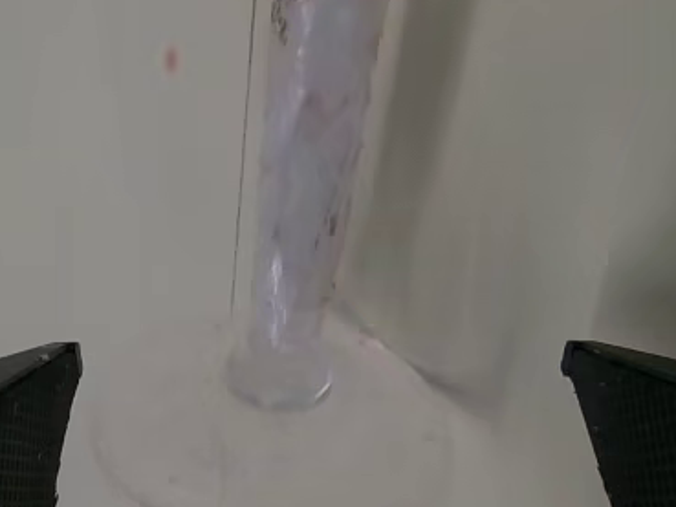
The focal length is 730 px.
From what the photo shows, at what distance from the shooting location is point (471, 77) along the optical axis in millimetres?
138

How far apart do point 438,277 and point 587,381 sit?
0.192 feet

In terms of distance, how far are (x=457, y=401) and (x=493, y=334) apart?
2.0 centimetres

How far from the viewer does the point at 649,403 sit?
86mm

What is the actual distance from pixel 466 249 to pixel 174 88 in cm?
13.0

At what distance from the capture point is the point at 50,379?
86 mm

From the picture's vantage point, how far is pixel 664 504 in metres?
0.08

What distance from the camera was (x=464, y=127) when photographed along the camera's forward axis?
0.14 m

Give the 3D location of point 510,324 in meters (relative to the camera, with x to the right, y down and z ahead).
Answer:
(0.033, 0.014, 0.146)

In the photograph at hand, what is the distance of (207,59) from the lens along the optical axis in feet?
0.71

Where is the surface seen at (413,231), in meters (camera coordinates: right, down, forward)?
(0.016, -0.005, 0.158)

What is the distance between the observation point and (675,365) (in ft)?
0.29

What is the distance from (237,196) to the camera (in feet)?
0.68

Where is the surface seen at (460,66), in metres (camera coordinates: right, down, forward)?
(0.022, -0.034, 0.138)

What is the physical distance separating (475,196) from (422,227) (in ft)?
0.05

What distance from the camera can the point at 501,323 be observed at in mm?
147
